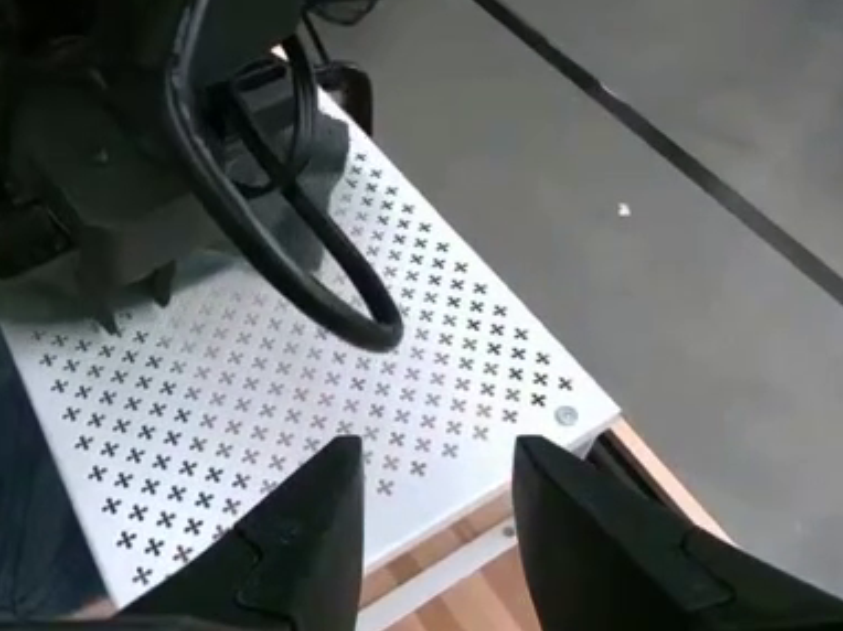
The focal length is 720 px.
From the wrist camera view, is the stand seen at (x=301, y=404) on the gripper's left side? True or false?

True

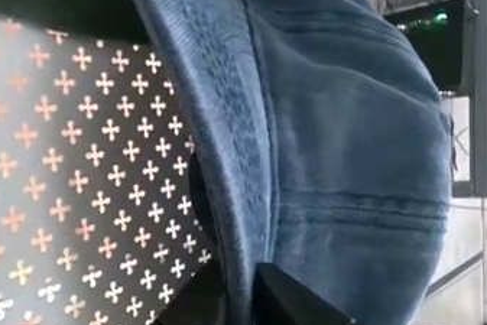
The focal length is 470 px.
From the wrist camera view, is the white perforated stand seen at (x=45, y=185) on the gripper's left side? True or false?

True

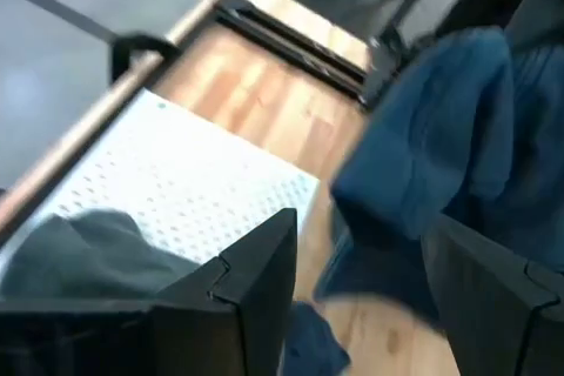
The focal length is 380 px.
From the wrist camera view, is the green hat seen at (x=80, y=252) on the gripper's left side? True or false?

True

